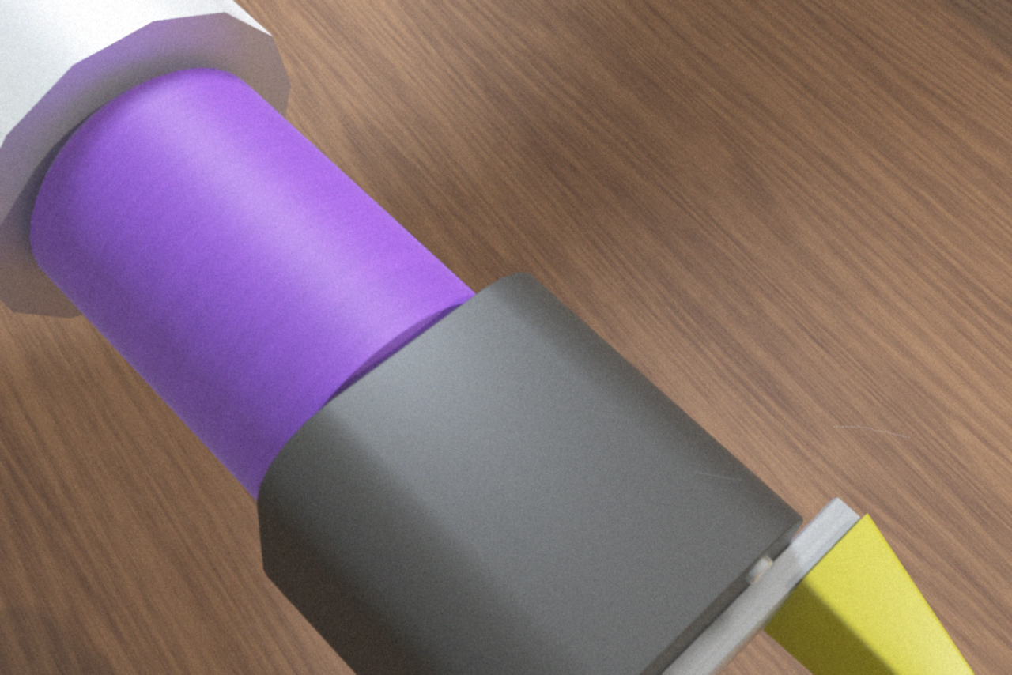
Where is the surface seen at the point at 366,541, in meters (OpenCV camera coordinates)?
(-0.021, 0.031, 0.198)

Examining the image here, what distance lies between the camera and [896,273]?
1.298 feet

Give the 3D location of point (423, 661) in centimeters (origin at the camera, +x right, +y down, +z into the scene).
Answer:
(-1.2, 4.8, 19.5)

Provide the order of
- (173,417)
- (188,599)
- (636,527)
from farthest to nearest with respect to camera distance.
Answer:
(173,417) > (188,599) > (636,527)

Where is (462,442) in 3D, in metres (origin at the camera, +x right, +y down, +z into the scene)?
(-0.007, 0.016, 0.204)

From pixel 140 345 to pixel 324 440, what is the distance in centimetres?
4.9

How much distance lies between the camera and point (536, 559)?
0.639 feet

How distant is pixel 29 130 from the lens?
230 millimetres

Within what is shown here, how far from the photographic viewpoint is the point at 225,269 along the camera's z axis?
0.222 m

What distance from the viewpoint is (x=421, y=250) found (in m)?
0.236

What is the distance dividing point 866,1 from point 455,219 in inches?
6.93

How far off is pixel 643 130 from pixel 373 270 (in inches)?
8.82

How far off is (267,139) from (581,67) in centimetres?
22.5

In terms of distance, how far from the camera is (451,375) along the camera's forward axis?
210mm

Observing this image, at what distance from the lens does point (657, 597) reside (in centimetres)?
19.4

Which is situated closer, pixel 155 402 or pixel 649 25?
pixel 155 402

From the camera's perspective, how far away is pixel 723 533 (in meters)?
0.201

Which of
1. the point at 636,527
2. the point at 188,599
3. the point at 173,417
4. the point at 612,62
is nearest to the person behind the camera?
the point at 636,527

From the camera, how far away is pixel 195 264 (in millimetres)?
223

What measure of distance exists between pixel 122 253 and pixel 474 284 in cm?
17.3

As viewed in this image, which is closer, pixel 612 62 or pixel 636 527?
pixel 636 527

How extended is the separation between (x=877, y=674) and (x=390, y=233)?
11.2 centimetres

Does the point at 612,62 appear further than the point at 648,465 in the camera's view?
Yes
